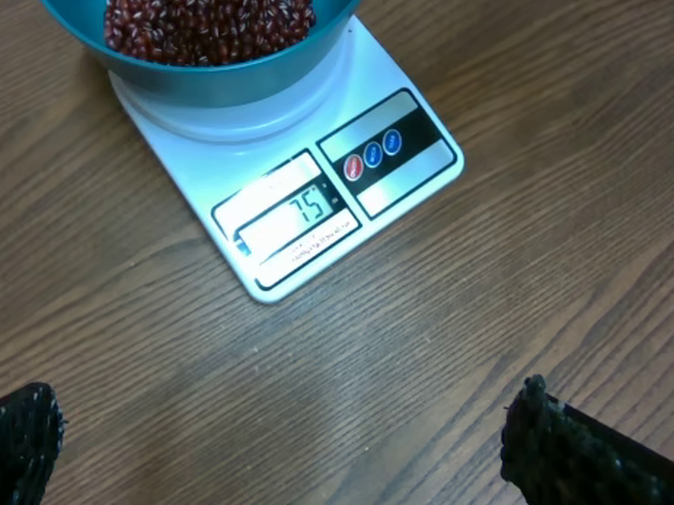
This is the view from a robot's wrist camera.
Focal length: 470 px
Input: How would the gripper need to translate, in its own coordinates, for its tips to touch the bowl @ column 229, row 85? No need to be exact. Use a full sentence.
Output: I can touch the bowl with my fingertips by moving 1 inch to the left, 2 inches up and 6 inches forward.
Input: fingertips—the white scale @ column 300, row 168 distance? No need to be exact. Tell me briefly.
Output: Distance from the fingertips to the white scale: 8 inches.
